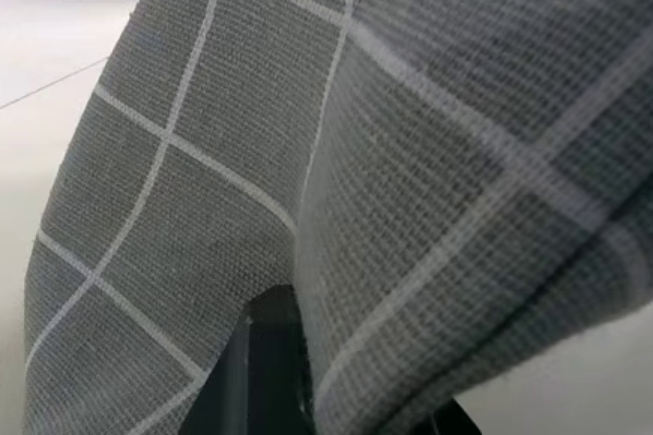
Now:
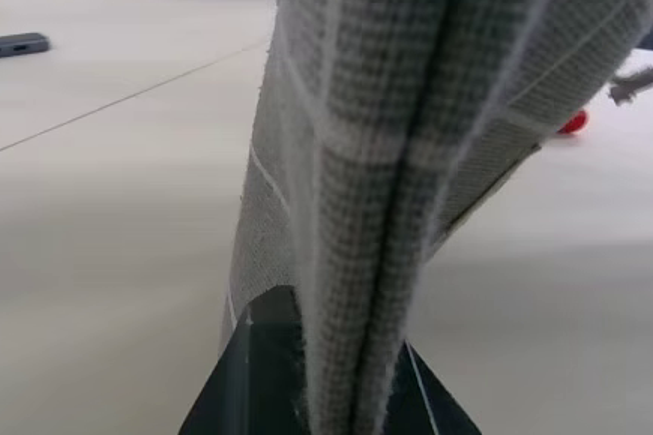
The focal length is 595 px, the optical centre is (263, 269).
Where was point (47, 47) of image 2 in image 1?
out of view
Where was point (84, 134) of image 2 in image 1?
out of view
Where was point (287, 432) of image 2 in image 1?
on the gripper
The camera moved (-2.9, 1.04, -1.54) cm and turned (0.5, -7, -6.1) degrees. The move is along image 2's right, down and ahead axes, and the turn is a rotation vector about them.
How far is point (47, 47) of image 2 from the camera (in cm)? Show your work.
In image 1: out of view, so can't triangulate
Depth ≈ 47.4 cm
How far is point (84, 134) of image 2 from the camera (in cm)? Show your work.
In image 1: out of view, so can't triangulate
Depth ≈ 32.8 cm
